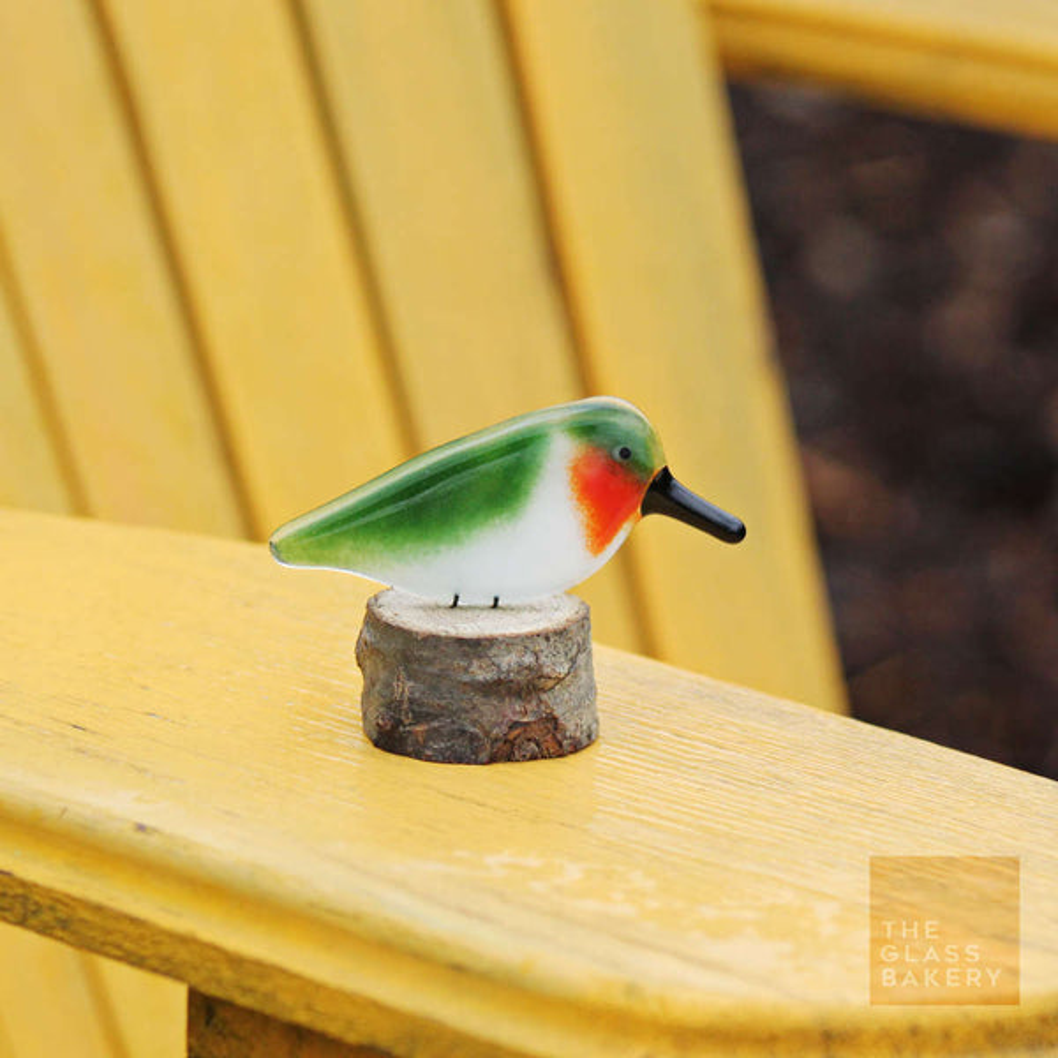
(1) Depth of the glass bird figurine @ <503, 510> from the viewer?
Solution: around 531 millimeters
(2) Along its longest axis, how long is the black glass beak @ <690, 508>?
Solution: around 24 millimeters
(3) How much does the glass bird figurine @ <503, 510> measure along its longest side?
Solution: around 99 millimeters
